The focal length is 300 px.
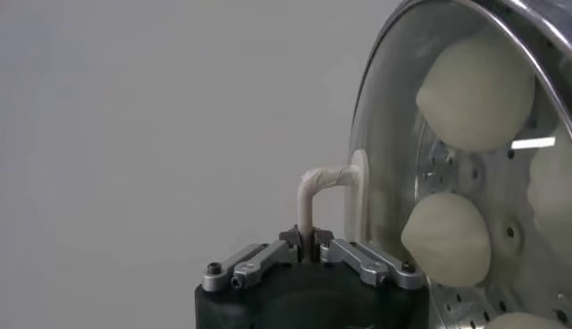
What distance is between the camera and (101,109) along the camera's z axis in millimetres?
529

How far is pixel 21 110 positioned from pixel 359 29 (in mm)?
652

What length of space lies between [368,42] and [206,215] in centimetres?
46.3

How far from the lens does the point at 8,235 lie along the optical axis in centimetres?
49.1

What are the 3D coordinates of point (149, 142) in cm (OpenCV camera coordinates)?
(-25.0, -4.2, 53.1)

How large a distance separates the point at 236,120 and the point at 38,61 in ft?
1.232

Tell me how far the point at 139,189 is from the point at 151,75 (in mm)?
216

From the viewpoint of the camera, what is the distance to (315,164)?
556 mm

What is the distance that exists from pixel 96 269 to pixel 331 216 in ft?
1.367

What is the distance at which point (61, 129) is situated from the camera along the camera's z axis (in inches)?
20.49

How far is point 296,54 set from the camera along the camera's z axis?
0.584 metres

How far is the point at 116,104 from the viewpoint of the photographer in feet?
1.751

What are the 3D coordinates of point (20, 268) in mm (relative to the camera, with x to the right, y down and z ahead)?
(-445, 171, 485)

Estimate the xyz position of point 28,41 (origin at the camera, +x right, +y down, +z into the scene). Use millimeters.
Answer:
(-479, -229, 539)

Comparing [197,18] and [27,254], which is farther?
[197,18]

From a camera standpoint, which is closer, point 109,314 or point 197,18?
point 109,314

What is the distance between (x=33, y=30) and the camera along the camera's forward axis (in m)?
0.543

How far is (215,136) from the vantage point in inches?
21.63

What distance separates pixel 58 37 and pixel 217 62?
0.967 ft

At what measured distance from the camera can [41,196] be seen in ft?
1.651
